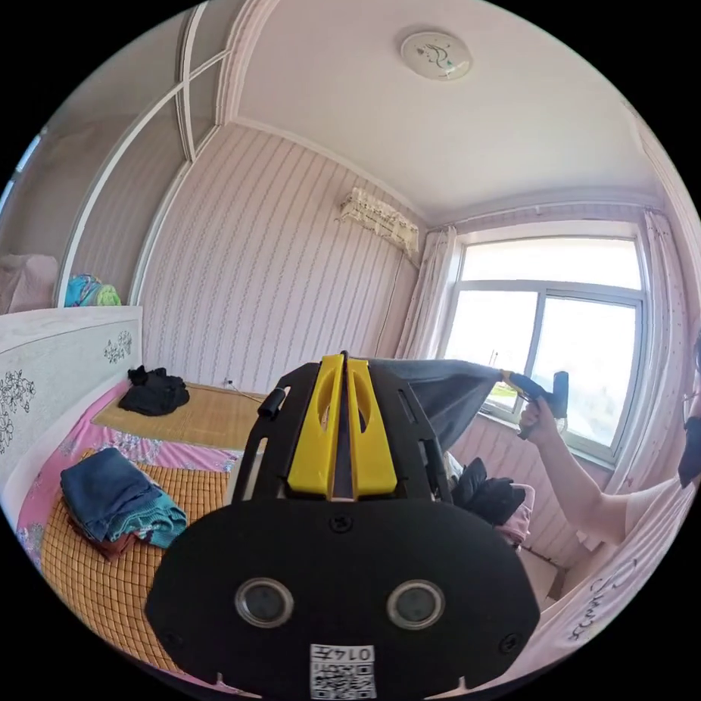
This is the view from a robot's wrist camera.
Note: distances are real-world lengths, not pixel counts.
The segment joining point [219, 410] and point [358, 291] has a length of 5.5 ft.
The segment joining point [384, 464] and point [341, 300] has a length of 6.9 ft.
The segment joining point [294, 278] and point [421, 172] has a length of 5.6 ft.
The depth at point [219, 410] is 4.3 ft.
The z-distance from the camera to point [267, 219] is 5.1 ft.
